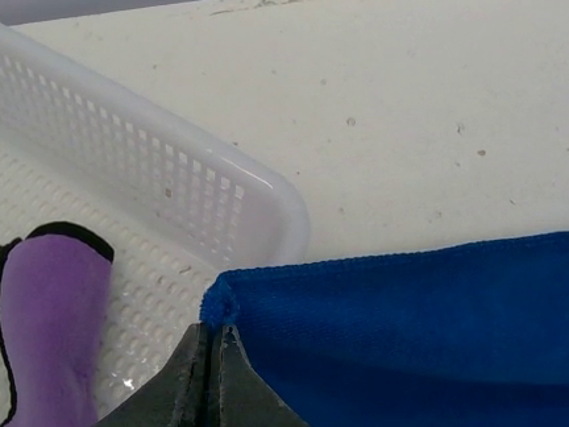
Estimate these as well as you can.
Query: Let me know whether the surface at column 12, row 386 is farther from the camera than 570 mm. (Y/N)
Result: N
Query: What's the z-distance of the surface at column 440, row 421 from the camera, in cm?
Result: Looks like 31.2 cm.
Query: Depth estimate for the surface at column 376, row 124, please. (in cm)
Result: I'd say 43.7 cm.
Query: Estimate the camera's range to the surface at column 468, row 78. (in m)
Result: Its depth is about 0.464 m.
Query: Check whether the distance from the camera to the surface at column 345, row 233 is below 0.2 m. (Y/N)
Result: N
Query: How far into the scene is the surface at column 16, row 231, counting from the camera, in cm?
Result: It's about 37.3 cm away.
